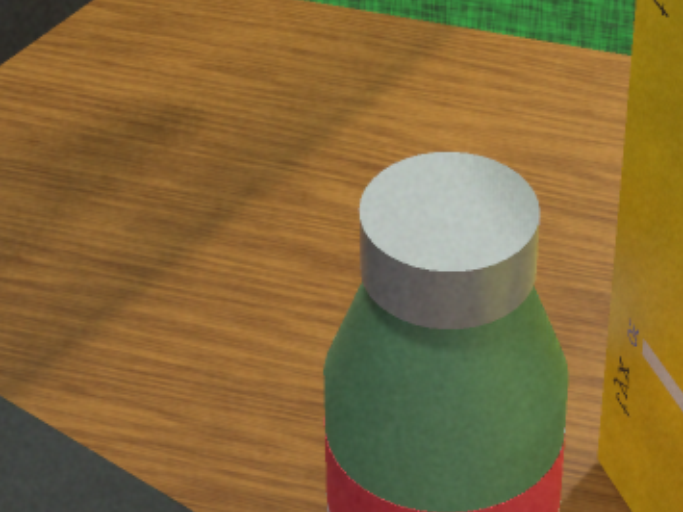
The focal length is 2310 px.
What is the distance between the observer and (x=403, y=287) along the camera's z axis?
14.87 inches

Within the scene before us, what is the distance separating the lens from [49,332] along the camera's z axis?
54.3 centimetres

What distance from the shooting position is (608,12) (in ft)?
2.807

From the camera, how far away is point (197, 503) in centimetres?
50.4

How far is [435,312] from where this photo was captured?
14.91 inches

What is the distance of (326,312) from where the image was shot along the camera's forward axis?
547 mm

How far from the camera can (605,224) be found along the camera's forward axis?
56.8cm

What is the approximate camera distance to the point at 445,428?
15.38 inches

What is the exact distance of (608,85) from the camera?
0.608m
